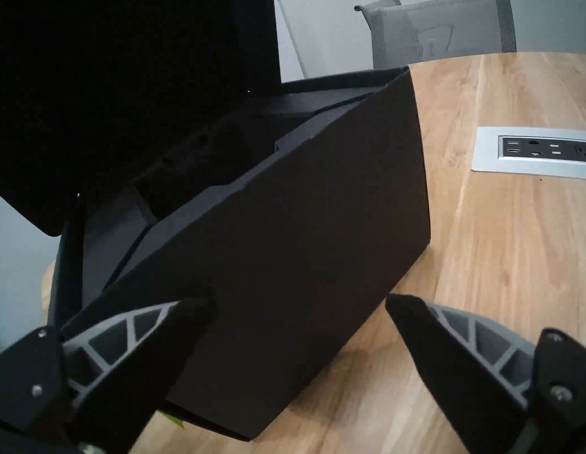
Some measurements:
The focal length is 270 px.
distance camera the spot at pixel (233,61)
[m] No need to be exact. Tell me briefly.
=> Relative to the camera, the spot at pixel (233,61) sits at a depth of 0.26m.
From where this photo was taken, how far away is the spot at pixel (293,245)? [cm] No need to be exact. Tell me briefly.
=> The distance from the camera to the spot at pixel (293,245) is 14cm.
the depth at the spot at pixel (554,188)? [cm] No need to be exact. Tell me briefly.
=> Along the camera's viewing axis, the spot at pixel (554,188) is 24cm out.
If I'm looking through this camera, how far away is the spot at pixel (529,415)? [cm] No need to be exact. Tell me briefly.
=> From the lens, the spot at pixel (529,415) is about 4cm away.
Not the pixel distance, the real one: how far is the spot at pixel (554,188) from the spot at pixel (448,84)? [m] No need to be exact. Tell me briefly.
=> distance from the spot at pixel (554,188) to the spot at pixel (448,84) is roughly 0.40m
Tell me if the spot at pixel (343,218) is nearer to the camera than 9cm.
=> Nope.
